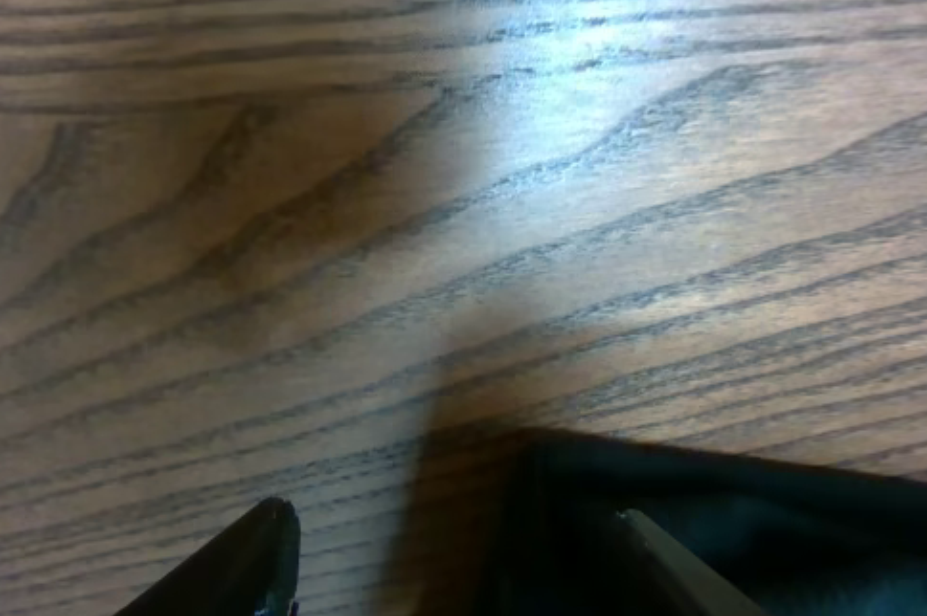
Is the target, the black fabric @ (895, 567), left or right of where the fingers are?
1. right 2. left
1.
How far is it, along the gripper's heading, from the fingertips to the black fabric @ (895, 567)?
1.0 inches
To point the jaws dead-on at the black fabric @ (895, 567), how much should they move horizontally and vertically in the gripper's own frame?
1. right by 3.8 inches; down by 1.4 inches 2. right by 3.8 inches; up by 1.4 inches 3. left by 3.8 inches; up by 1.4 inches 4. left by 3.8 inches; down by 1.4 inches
1.
